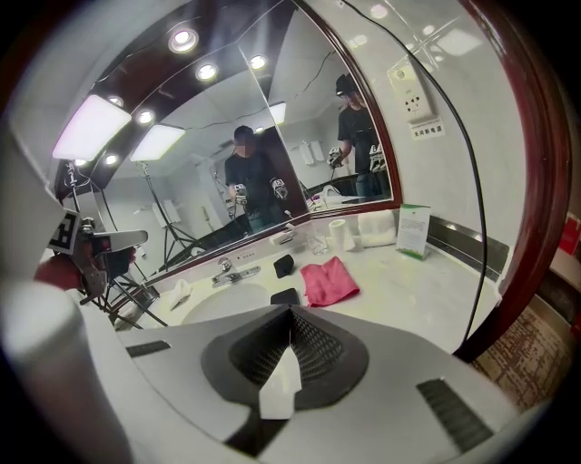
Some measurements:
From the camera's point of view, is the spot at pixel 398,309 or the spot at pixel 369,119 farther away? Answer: spot at pixel 369,119
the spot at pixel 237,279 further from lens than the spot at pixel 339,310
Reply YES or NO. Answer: YES
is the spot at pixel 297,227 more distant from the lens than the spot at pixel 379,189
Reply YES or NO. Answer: YES
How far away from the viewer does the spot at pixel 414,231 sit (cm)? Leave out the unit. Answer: 30
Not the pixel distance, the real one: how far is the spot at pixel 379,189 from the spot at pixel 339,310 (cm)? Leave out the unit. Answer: 41
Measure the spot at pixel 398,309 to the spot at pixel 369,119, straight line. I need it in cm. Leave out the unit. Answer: 53
